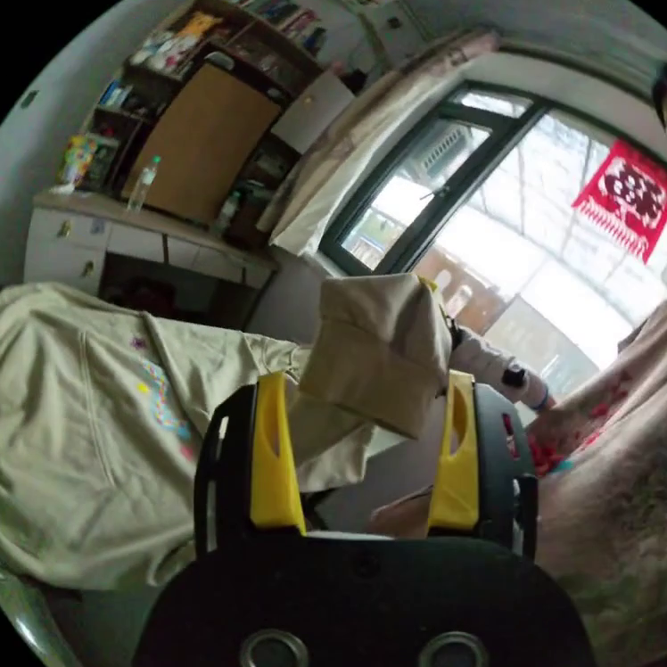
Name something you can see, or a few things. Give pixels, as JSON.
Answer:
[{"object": "beige sweatshirt", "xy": [77, 432]}, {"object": "bright window", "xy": [496, 235]}]

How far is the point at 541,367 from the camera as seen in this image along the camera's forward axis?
0.841 meters

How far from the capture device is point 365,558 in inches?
1.55

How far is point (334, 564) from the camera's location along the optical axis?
0.127ft

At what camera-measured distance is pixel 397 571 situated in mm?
35

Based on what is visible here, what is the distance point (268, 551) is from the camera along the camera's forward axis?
43mm
